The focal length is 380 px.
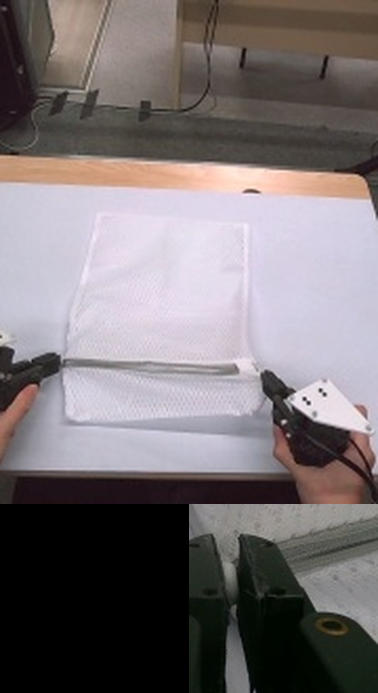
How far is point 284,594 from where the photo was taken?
80mm

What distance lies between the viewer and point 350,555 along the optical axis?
174mm

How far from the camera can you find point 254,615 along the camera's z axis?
0.270ft

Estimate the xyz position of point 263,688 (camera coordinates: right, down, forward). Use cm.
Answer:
(-0.5, 1.9, 8.5)

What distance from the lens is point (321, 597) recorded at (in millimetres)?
157

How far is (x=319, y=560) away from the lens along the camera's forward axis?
0.537 ft

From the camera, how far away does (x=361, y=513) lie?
0.184m

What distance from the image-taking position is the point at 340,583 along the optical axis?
16.5 cm

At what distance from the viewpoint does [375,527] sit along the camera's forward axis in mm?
185

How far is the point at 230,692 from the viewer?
0.421 ft

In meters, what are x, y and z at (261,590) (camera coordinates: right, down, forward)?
(-0.005, -0.002, 0.080)

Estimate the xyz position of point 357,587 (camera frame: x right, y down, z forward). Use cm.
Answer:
(2.9, -0.5, 17.0)
